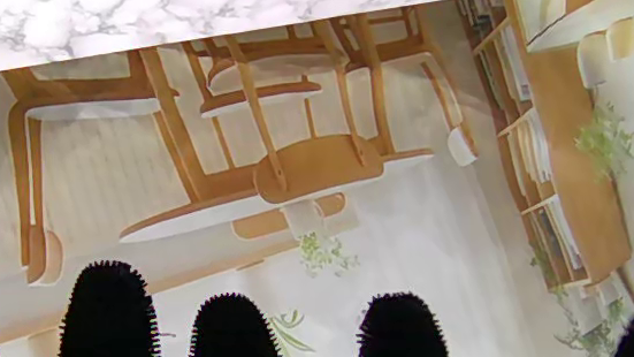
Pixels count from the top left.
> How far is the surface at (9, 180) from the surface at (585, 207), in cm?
82.2 cm
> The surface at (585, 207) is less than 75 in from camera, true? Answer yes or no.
yes
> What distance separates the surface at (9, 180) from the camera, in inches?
19.8 in
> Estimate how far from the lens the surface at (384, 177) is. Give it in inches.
29.6 in
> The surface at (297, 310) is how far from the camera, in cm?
62.8 cm
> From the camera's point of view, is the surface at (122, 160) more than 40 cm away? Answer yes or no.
yes
